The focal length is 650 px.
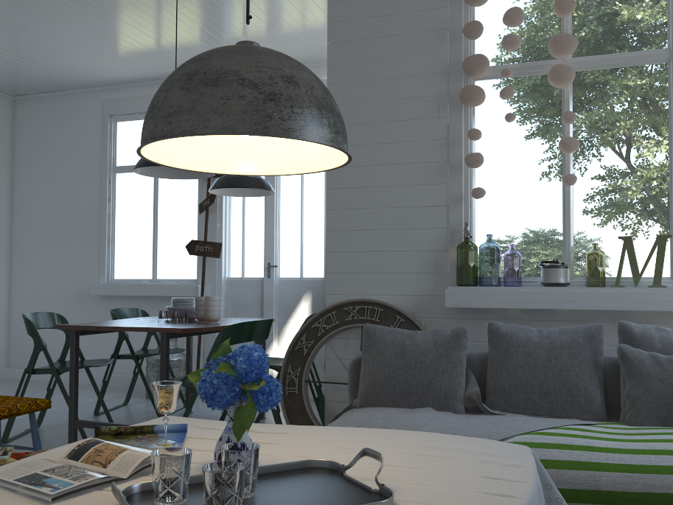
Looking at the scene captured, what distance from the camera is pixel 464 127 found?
4.32 meters

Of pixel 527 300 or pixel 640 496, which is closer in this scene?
pixel 640 496

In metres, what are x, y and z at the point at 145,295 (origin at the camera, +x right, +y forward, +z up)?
(-2.28, 7.82, -0.52)

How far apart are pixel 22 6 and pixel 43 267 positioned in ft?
11.7

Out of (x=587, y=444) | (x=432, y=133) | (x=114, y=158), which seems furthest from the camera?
(x=114, y=158)

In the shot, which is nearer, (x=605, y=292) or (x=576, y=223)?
(x=605, y=292)

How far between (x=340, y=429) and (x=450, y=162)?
2444 mm

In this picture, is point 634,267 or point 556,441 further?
point 634,267

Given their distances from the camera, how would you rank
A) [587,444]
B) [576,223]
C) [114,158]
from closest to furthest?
[587,444]
[576,223]
[114,158]

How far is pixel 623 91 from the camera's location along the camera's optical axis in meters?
4.05

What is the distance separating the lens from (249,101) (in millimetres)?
1598

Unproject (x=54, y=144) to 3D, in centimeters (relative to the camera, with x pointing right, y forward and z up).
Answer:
(-360, 838, 137)

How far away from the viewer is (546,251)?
4.16m

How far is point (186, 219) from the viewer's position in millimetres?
7752

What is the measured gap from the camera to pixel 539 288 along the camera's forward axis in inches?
155

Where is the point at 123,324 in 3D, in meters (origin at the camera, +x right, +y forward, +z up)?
(-1.65, 5.06, -0.55)

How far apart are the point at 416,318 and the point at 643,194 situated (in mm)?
1602

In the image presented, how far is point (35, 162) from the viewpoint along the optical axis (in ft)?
27.8

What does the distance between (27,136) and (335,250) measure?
5823 millimetres

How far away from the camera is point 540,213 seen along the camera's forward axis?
4.18m

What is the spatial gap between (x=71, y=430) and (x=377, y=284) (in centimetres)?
246

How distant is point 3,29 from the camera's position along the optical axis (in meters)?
6.37

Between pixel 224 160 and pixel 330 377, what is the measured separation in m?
2.67
